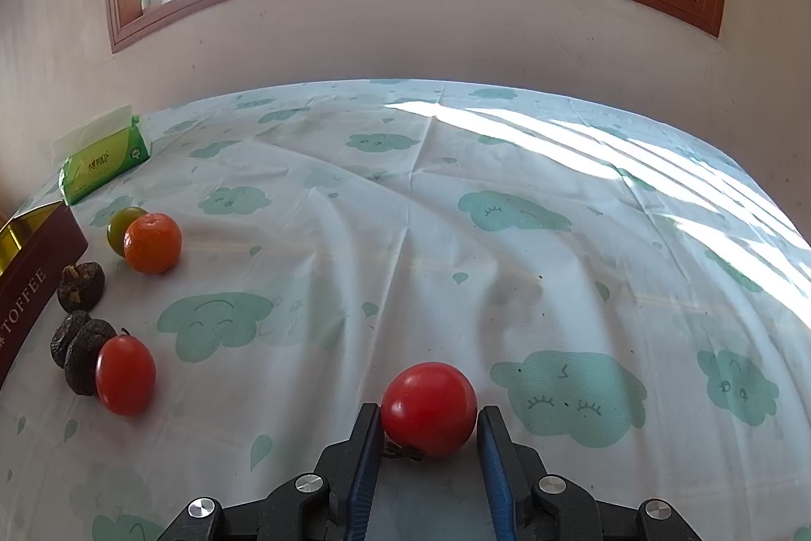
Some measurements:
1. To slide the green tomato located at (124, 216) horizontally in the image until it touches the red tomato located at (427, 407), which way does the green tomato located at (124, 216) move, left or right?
Right
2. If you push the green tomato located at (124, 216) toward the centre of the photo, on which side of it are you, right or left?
Left
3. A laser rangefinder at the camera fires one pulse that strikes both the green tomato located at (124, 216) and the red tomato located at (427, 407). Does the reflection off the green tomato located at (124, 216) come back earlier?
No
